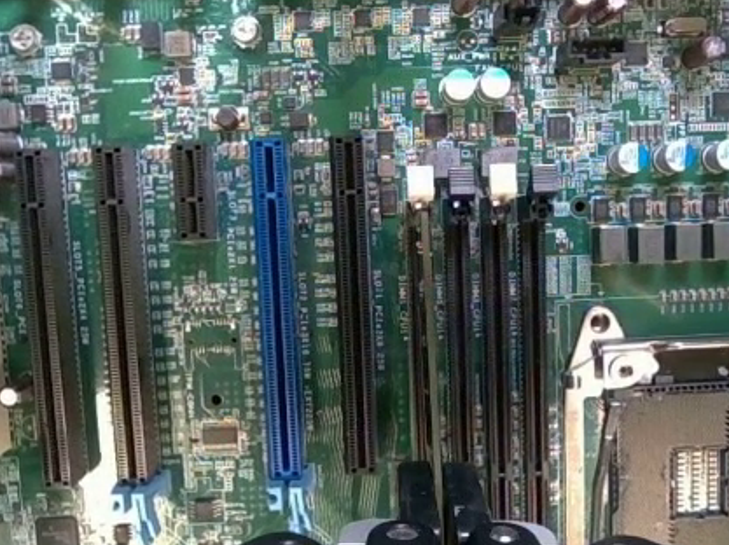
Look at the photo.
How much is the distance from the open CPU socket at pixel (691, 469) to the spot at pixel (649, 395)?
25 mm.
From this vantage point, how far off is the motherboard at pixel (229, 338)?
192 mm.
Say the depth of the open CPU socket at pixel (691, 469).
192 mm.
please estimate depth for the spot at pixel (88, 392)
192 mm.
What is the depth value of the spot at pixel (203, 414)?
193 mm.
From the camera, how far is the spot at pixel (666, 151)?
181 mm.
